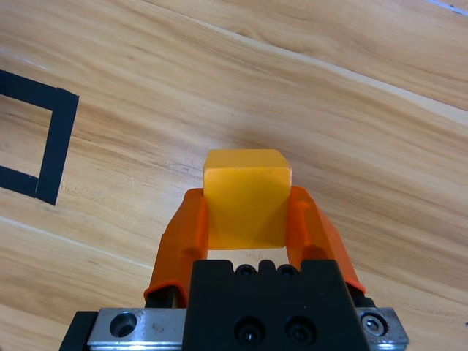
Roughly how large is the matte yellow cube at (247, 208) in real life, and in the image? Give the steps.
True size ≈ 5.1 cm
Edge pixels: (247, 149), (247, 248)
Size in the image = 248 - 149 = 99 px
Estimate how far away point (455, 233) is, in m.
0.249
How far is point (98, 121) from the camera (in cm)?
24.4
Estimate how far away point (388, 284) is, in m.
0.261
